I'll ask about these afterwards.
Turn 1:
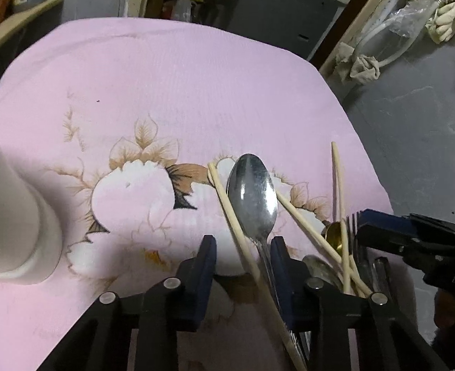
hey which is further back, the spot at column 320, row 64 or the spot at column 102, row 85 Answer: the spot at column 320, row 64
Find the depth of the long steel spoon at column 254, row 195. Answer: 14 cm
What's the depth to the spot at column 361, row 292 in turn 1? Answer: 13 cm
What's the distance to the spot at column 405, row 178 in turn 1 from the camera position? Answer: 51 cm
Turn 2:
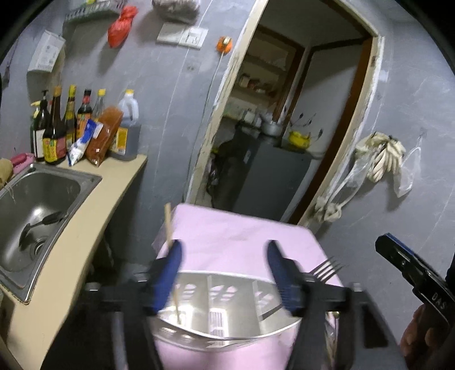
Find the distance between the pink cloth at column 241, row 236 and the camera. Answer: 43 cm
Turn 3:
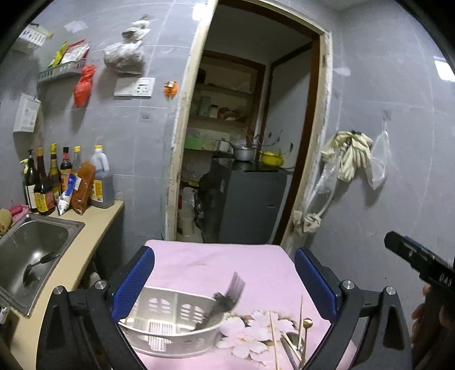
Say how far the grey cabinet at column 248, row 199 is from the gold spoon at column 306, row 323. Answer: 101 cm
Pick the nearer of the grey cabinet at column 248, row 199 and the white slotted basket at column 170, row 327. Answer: the white slotted basket
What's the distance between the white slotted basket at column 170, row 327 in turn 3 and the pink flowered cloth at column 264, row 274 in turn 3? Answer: 30 cm
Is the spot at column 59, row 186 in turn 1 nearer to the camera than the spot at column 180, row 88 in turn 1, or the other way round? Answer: the spot at column 59, row 186 in turn 1
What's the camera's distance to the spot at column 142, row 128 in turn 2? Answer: 58 cm
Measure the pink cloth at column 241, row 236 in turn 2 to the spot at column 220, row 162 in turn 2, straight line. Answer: 139 cm
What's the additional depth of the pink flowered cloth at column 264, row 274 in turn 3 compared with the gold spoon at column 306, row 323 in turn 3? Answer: 16 cm
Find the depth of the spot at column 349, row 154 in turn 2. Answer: 77 cm
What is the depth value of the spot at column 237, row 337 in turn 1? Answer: 10 cm
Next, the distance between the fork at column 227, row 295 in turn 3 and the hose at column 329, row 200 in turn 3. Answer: 85 cm
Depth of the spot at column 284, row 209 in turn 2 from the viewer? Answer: 143 cm
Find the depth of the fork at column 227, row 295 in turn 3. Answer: 20 cm
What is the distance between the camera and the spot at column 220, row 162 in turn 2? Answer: 173 cm
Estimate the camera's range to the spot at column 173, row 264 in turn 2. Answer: 9 cm
